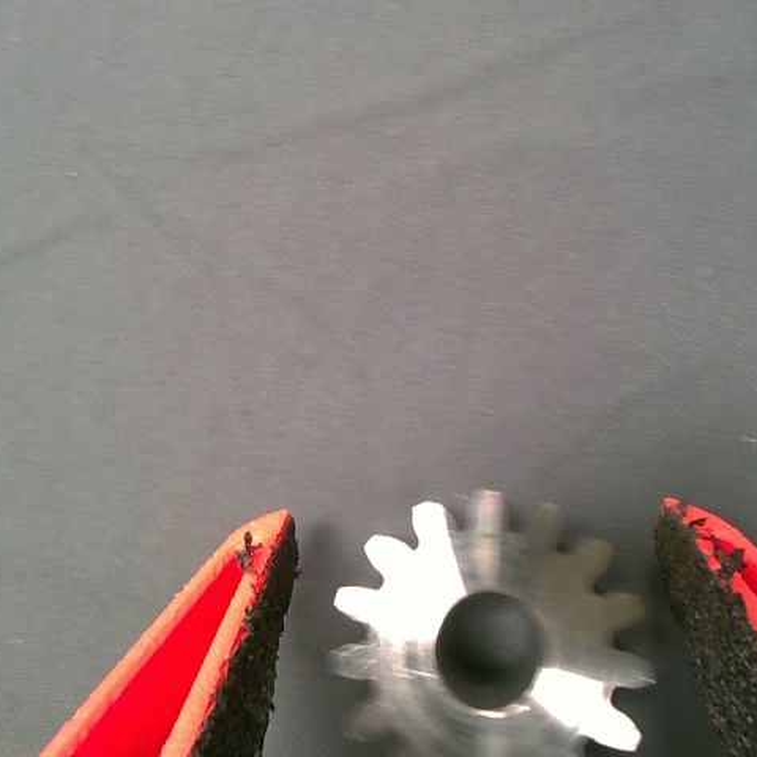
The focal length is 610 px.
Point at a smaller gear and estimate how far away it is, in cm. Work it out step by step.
Location: (488, 641)
Opposite edges: (366, 623), (630, 623)
Apparent span = 630 - 366 = 264 px
Physical span: about 3.8 cm
Distance = focal length * physical span / apparent span = 610 * 3.8 / 264 = 8.8 cm
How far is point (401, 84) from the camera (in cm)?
12.0
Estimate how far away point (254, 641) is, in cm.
7.1
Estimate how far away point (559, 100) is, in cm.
11.7
